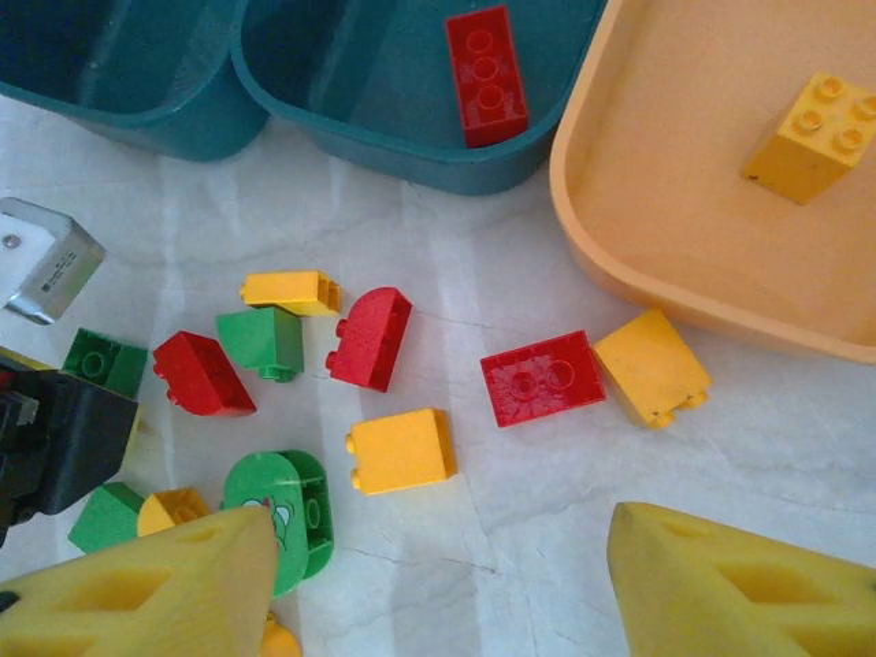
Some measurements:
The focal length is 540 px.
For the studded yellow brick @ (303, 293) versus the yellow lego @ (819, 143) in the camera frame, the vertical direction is down.
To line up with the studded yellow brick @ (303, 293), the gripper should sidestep left.
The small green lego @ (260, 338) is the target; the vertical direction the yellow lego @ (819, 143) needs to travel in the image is down.
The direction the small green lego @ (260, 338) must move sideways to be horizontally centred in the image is right.
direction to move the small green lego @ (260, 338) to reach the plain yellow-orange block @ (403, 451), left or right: right
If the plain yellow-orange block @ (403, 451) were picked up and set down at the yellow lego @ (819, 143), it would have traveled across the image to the right.
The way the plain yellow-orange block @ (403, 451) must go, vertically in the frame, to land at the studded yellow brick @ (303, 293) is up.
